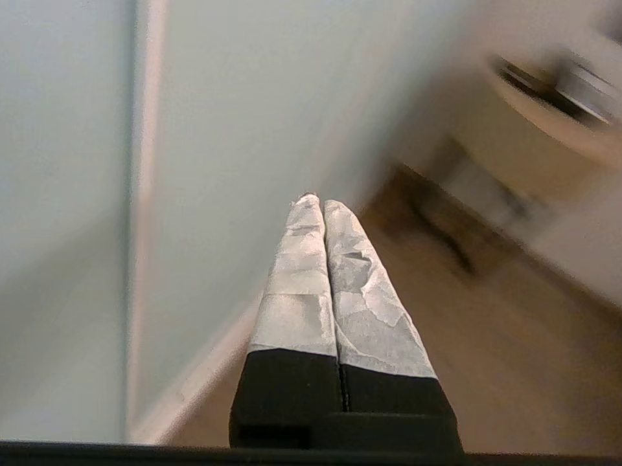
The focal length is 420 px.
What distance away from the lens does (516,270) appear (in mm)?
1800

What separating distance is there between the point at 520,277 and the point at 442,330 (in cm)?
56.2

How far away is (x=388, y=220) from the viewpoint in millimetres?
1772

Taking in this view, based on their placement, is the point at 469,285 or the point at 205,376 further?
the point at 469,285

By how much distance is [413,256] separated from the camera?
1660 millimetres

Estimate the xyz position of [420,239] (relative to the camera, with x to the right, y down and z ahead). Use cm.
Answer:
(44.8, 2.8, 175.2)

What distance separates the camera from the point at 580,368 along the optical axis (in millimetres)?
1539

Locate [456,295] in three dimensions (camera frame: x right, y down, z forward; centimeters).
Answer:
(53.6, 23.2, 158.5)

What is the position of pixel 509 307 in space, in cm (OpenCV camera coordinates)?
(74.8, 28.4, 162.6)

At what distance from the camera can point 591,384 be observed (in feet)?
4.919

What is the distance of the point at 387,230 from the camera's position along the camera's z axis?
1721 millimetres

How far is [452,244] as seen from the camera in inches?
70.62

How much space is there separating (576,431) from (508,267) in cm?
65.6

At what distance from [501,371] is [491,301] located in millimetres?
295

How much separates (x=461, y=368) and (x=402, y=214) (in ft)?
2.324

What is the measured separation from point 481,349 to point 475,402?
0.699 feet

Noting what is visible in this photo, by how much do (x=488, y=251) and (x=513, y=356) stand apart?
51.3 centimetres

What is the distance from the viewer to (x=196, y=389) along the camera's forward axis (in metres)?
0.957

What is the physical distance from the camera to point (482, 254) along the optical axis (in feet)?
5.922
